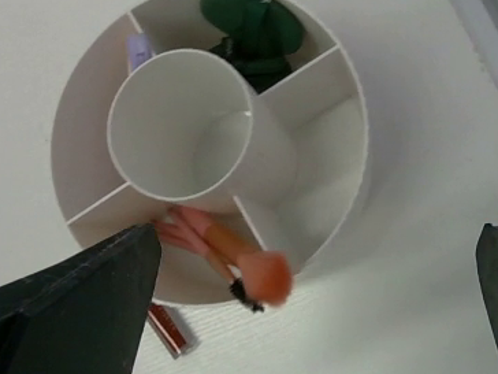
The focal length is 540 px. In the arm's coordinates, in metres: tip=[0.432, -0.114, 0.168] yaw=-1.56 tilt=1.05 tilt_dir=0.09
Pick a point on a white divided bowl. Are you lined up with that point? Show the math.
White divided bowl: at (73, 108)
Going straight down, the gripper lands at: (357, 249)
Offset right in the picture: about -0.125 m
Offset up in the picture: about 0.064 m
Picture right, in the arm's axes = (cos(yaw), sin(yaw)) = (cos(-1.56), sin(-1.56)) = (0.011, -1.000)
Picture up, in the arm's axes = (-sin(yaw), cos(yaw)) = (1.000, 0.011)
Move = offset right * picture right + offset up * picture up = -0.125 * (0.011, -1.000) + 0.064 * (1.000, 0.011) = (0.063, 0.126) m
Target = tip + move = (0.432, -0.114) + (0.063, 0.126) = (0.495, 0.012) m
Distance to move = sqrt(0.063^2 + 0.126^2) = 0.141 m
Lined up (within 0.02 m)? 0.141 >= 0.02, so no
